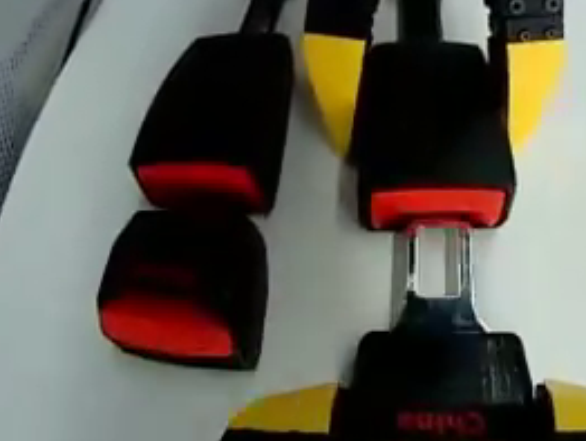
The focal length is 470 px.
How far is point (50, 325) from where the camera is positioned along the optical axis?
16.7 cm

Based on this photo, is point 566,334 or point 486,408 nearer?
point 486,408

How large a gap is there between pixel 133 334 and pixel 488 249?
0.120m

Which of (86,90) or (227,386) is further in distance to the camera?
(86,90)

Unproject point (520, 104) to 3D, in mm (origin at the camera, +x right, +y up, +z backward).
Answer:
(75, 39, -142)

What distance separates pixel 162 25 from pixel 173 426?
194 millimetres

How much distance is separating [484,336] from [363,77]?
0.097 metres

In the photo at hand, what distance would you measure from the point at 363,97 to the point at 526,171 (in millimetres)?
69

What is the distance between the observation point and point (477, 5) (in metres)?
0.204

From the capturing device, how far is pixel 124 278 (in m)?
0.136

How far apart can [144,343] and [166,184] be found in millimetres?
52

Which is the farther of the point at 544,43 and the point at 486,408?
the point at 544,43

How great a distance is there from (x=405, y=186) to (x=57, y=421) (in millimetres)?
150

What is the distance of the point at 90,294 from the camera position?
170 millimetres

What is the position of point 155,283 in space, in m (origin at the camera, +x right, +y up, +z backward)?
(-0.041, -0.018, -0.133)

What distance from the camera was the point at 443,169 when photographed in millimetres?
134

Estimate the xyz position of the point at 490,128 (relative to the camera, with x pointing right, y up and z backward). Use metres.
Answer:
(0.062, 0.029, -0.139)

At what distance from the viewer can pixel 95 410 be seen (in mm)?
149

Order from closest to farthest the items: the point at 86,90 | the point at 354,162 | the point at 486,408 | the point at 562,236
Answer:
the point at 486,408 < the point at 562,236 < the point at 354,162 < the point at 86,90

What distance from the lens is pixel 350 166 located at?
0.175 meters

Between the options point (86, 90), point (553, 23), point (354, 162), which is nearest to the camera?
point (553, 23)

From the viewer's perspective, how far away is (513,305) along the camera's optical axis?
142 millimetres

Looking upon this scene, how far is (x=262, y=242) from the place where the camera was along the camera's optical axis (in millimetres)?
153
